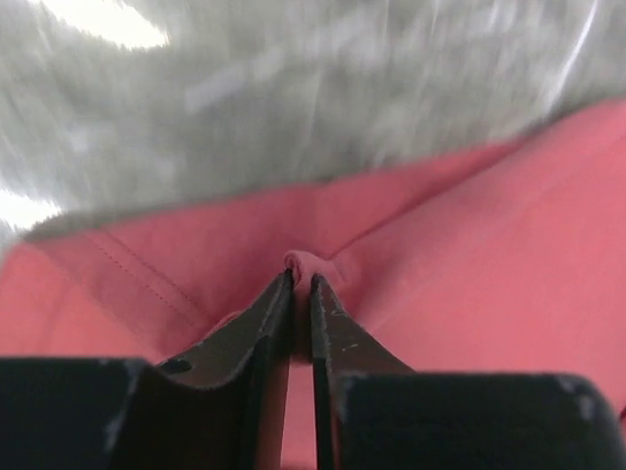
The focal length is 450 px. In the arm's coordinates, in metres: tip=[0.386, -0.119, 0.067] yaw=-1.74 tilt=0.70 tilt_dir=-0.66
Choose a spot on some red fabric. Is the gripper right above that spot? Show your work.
Red fabric: pixel (532, 254)
Going straight down, the gripper lands at: (262, 241)
Offset right in the image ≈ 0.152 m
Offset up in the image ≈ -0.022 m
Image right, in the arm's axes = (cos(yaw), sin(yaw)) = (cos(-1.74), sin(-1.74)) = (-0.168, -0.986)
Image up, in the arm's axes = (-sin(yaw), cos(yaw)) = (0.986, -0.168)
Move = offset right × image right + offset up × image up = 0.152 × (-0.168, -0.986) + (-0.022) × (0.986, -0.168) = (-0.047, -0.146) m
New position = tip + move = (0.386, -0.119) + (-0.047, -0.146) = (0.339, -0.265) m
Distance to move = √((-0.047)² + (-0.146)²) = 0.153 m
Lined up (within 0.02 m)? 0.153 ≥ 0.02, so no
